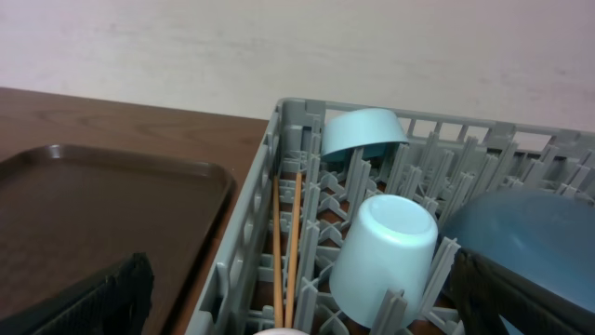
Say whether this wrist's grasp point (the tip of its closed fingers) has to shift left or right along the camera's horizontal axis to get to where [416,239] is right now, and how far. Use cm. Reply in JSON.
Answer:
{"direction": "right", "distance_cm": 8.1}

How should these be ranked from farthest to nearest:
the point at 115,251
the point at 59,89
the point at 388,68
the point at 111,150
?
the point at 59,89, the point at 388,68, the point at 111,150, the point at 115,251

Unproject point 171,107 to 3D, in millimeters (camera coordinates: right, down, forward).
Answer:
(-260, -123, 635)

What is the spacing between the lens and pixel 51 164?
41.6cm

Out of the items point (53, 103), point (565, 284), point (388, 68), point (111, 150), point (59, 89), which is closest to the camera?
point (565, 284)

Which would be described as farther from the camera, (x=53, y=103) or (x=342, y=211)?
(x=53, y=103)

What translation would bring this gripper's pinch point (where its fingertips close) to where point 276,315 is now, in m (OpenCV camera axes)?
(-0.014, 0.084, 0.143)

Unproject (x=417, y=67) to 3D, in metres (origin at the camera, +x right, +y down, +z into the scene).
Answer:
(0.224, -0.179, 0.545)

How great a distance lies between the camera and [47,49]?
60.4 centimetres

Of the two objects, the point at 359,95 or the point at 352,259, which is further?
the point at 359,95

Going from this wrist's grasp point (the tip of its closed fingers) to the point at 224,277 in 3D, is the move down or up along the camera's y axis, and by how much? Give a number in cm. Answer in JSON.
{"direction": "down", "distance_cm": 3.1}

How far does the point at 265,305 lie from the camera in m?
0.259

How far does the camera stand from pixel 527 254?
21.3 centimetres

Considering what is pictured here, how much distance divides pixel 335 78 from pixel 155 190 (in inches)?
14.58

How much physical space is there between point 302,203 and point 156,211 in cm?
17.4

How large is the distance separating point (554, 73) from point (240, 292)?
25.05 inches

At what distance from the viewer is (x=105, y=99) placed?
2.107 feet

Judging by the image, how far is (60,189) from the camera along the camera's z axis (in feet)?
1.228

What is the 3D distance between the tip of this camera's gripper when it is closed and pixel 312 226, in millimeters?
130

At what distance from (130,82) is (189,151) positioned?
0.853 ft

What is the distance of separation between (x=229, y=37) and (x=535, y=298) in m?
0.584

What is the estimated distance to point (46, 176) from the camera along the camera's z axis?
39.4 cm

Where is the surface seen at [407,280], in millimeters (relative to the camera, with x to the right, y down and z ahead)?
(78, 79, 206)

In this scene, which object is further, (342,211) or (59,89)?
(59,89)

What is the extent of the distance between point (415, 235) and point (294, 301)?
118mm

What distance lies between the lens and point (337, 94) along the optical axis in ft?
1.915

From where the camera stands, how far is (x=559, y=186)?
450 millimetres
